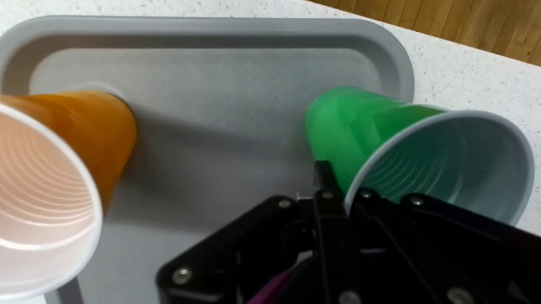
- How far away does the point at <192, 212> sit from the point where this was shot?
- Approximately 10.5 inches
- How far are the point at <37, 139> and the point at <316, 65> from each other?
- Approximately 8.0 inches
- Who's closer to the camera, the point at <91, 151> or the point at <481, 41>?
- The point at <91, 151>
